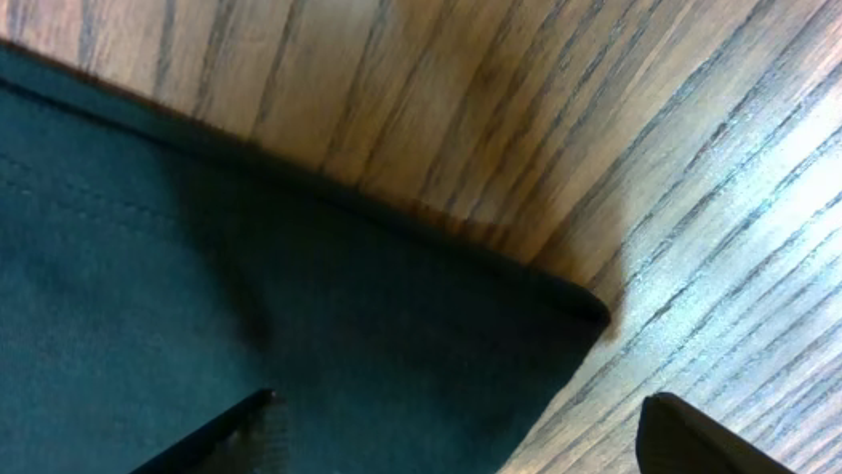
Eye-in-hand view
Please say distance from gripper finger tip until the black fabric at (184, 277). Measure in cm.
approx. 6.2 cm
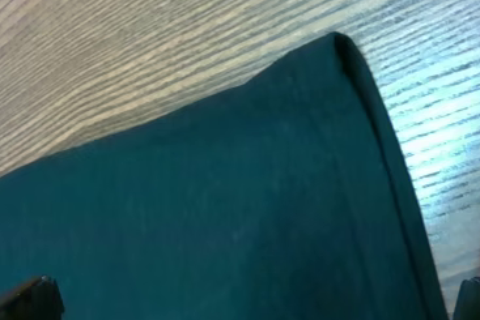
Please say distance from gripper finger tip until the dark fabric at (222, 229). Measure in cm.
approx. 9.2 cm
